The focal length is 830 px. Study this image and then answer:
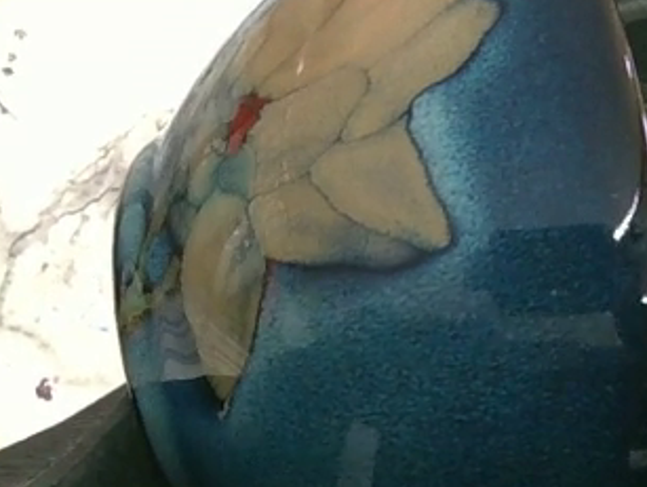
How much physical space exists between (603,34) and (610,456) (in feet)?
0.150

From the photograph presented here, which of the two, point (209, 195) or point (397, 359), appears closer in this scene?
point (397, 359)

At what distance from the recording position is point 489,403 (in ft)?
0.283

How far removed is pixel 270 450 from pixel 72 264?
0.306m

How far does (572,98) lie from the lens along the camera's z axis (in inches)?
3.36

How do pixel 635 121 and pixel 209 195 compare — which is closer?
pixel 635 121

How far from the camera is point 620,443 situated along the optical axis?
84 millimetres

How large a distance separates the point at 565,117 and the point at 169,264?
57mm

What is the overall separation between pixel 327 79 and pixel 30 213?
304 mm

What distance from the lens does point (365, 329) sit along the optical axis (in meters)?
0.091

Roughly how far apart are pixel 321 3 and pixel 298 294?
3.8 cm

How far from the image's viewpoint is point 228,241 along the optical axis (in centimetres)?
10.5

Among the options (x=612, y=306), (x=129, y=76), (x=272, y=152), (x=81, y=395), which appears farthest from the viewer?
(x=129, y=76)

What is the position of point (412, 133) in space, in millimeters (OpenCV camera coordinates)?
(10, -12, 91)

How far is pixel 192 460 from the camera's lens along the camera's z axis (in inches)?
4.44

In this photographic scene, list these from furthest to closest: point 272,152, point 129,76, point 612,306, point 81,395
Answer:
point 129,76
point 81,395
point 272,152
point 612,306

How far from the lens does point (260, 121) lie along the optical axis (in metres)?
0.106

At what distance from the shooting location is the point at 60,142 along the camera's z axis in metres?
0.391

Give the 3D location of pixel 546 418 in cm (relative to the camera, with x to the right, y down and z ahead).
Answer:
(2.4, 1.9, 8.5)

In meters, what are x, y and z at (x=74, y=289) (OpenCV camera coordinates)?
(-0.109, 0.021, 0.385)

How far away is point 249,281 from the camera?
0.333 ft

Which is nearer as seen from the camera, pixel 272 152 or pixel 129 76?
pixel 272 152
